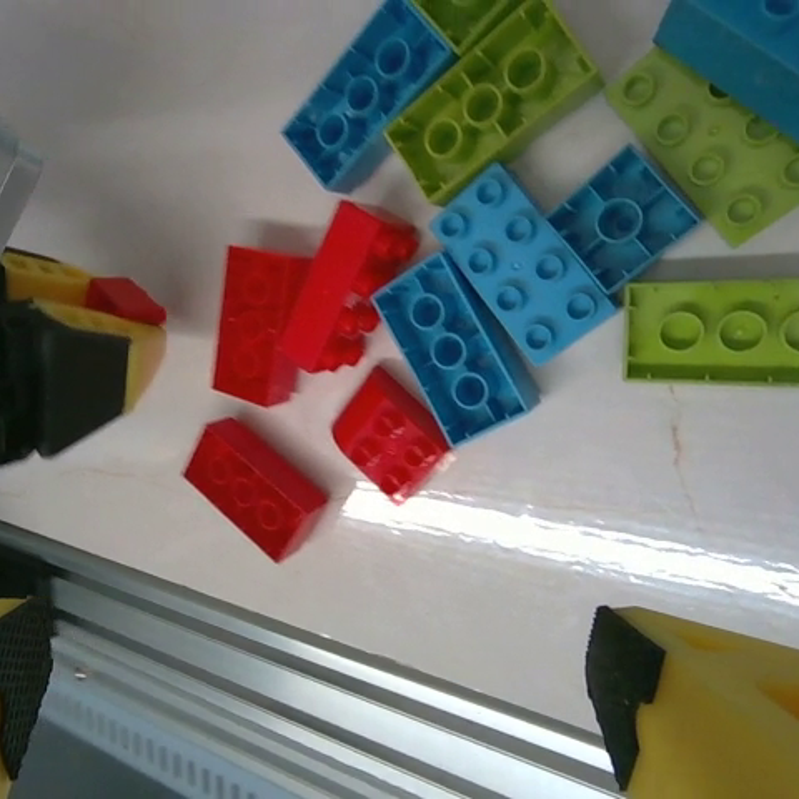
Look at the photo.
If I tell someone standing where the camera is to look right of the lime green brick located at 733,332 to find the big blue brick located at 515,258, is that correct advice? no
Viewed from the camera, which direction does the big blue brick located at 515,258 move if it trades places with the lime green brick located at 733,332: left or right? right
